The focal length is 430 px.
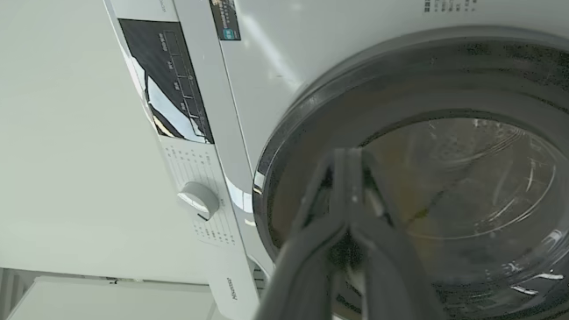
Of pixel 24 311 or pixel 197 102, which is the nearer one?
pixel 197 102

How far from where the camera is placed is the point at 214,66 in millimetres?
467

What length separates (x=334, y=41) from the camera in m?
0.414

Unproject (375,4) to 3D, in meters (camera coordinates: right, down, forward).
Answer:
(0.083, -0.142, 0.382)

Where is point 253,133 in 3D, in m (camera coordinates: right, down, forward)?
(-0.034, -0.031, 0.507)

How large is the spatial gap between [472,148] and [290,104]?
8.94 inches

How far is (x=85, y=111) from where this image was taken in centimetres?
132.7

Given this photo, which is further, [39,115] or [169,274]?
[169,274]

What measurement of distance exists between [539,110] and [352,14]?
19.8cm

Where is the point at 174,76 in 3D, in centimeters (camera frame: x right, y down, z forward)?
(-12.1, -9.3, 49.6)

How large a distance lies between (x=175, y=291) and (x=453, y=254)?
1385 mm

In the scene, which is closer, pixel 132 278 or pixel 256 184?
pixel 256 184

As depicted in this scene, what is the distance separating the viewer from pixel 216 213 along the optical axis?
616 millimetres

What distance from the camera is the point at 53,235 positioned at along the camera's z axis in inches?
68.62

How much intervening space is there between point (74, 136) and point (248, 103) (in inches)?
42.98

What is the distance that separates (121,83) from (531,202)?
1.061 m

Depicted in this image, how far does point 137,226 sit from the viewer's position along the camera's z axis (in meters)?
1.611

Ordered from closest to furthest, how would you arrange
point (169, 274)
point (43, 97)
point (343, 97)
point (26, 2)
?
point (343, 97) < point (26, 2) < point (43, 97) < point (169, 274)

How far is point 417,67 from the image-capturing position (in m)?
0.363

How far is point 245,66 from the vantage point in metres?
0.456

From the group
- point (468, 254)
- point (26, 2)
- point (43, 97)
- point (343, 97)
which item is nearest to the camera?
point (343, 97)

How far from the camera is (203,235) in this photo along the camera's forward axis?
25.98 inches

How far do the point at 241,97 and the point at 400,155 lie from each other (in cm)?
20.2
